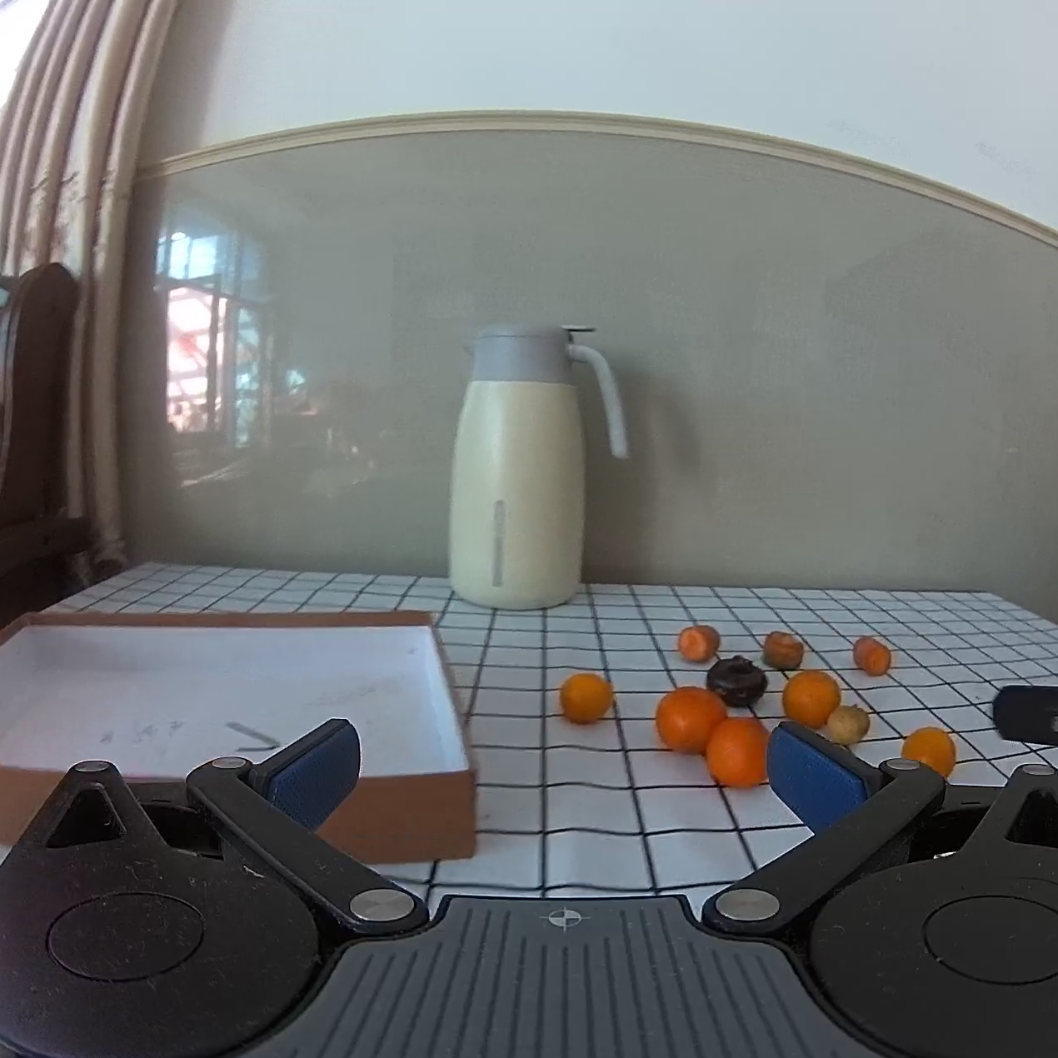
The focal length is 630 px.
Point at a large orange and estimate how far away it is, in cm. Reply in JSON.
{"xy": [688, 712], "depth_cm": 34.0}
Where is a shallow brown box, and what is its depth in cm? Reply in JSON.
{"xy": [165, 693], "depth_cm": 35.8}
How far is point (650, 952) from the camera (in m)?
0.054
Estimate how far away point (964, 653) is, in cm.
51.2
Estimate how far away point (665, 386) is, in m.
0.690
